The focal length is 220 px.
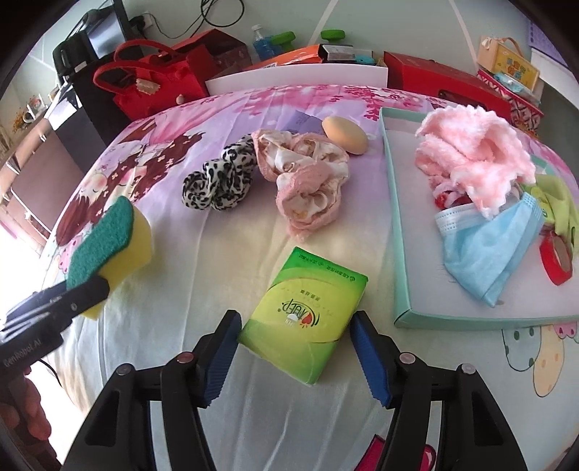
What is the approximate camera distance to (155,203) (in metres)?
0.201

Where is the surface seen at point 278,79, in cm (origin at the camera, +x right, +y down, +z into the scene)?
(-3.0, -36.7, 35.7)

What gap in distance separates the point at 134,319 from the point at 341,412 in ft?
0.532

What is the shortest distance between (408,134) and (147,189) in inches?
12.51

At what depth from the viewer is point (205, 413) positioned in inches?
4.01

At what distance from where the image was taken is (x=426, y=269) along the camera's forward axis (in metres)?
0.129

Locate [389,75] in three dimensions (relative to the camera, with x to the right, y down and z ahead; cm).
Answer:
(22.2, -41.1, 35.0)

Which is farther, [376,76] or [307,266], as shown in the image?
[376,76]

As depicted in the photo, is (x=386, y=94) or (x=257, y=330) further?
(x=386, y=94)

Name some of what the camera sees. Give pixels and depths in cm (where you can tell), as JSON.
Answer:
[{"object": "teal tray", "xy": [398, 225], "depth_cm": 11.9}, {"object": "blue face mask", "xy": [485, 250]}, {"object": "leopard-print scrunchie", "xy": [217, 181], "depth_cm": 14.5}, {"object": "white board", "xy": [297, 76], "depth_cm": 34.7}, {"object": "pink fluffy towel", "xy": [474, 145]}, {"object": "crumpled pink cloth", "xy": [308, 181], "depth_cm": 14.1}]

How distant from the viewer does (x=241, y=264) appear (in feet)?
0.495

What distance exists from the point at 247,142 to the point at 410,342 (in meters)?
0.181

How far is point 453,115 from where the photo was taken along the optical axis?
0.405 ft

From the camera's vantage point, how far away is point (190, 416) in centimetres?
4.6

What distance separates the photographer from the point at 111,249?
117mm

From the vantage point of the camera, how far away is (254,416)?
0.100m

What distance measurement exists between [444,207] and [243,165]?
6.26 inches

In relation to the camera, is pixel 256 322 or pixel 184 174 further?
pixel 184 174
